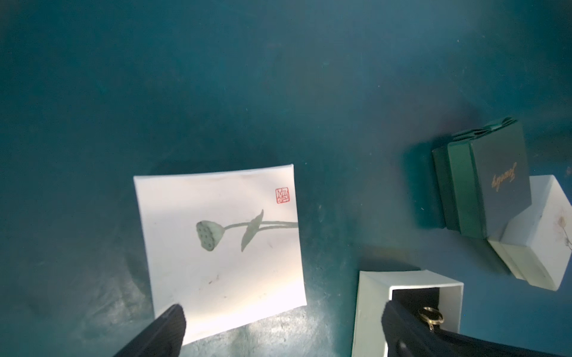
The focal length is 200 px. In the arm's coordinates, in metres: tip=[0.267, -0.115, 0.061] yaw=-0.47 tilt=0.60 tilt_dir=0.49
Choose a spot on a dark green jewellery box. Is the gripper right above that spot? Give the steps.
Dark green jewellery box: at (489, 185)
Going straight down, the gripper lands at: (258, 268)
Gap right in the image ~ 0.198 m
Gap up in the image ~ 0.054 m
Image right, in the arm's axes = (cos(yaw), sin(yaw)) = (cos(-0.47), sin(-0.47)) = (0.892, -0.453)
Image up, in the arm's axes = (-sin(yaw), cos(yaw)) = (0.453, 0.892)
Move = gap right * image right + gap up * image up = 0.198 * (0.892, -0.453) + 0.054 * (0.453, 0.892) = (0.201, -0.042) m
Target = tip + move = (0.267, -0.115) + (0.201, -0.042) = (0.468, -0.157) m
Length of the move = sqrt(0.201**2 + (-0.042)**2) = 0.205 m
Lined up (within 0.02 m)? 0.205 >= 0.02, so no
